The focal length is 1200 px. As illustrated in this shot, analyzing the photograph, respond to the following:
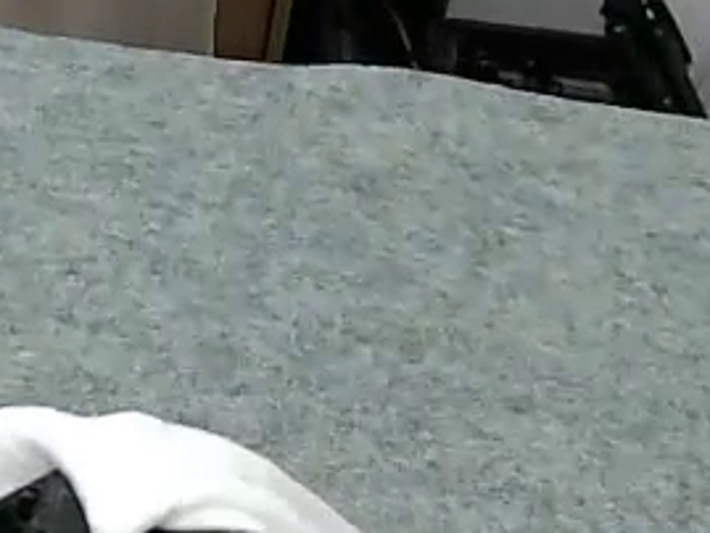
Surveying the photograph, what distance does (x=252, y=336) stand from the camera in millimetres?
356

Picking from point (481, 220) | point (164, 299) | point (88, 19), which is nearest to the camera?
point (164, 299)

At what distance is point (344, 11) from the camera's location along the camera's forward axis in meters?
1.388

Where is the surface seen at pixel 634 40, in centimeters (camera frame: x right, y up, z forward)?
(30.4, 24.9, 141.5)

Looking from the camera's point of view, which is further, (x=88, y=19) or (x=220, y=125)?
(x=88, y=19)

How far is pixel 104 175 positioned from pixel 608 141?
191 millimetres

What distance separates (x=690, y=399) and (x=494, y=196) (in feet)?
0.323

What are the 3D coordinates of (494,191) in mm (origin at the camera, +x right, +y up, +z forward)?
(48, 26, 434)

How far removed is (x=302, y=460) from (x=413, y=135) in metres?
0.165

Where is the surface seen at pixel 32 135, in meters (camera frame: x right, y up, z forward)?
(-0.111, 0.046, 0.408)

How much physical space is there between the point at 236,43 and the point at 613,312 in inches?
25.15

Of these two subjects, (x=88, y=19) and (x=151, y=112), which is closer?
(x=151, y=112)

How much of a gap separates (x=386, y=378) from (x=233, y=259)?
0.210 feet

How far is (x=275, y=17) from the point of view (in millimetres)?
969

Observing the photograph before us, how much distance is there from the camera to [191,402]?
13.04 inches

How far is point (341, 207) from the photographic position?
1.348 ft

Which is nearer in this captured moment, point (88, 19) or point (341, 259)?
point (341, 259)

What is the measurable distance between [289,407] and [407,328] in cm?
5.3

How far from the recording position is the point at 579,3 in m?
1.423

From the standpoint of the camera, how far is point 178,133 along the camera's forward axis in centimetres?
42.5

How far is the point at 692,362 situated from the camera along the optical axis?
1.267 feet

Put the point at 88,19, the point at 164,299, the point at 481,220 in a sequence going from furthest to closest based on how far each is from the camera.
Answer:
the point at 88,19, the point at 481,220, the point at 164,299

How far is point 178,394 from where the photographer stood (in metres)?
0.333
